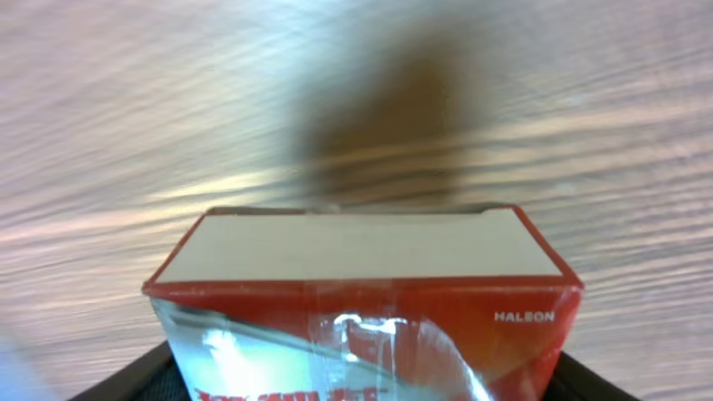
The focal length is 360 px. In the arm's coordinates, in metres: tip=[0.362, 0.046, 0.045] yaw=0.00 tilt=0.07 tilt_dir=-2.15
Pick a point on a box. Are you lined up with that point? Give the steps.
Box: pixel (338, 306)
Spot straight below the gripper: (359, 212)
Error right in the image ≈ -0.001 m
Error up in the image ≈ 0.035 m, after correcting for the viewing angle (in raw pixels, the point is below the landing spot)
Image right, in the arm's axes = (cos(yaw), sin(yaw)) = (cos(0.00), sin(0.00)) = (1.000, 0.000)
Image up, in the arm's axes = (-sin(yaw), cos(yaw)) = (0.000, 1.000)
Move = error right × image right + error up × image up = -0.001 × (1.000, 0.000) + 0.035 × (0.000, 1.000) = (-0.001, 0.035) m
Goal = tip + move = (0.362, 0.046) + (-0.001, 0.035) = (0.361, 0.081) m
Length of the move = √((-0.001)² + 0.035²) = 0.035 m
Lined up (within 0.02 m)? 0.035 ≥ 0.02, so no
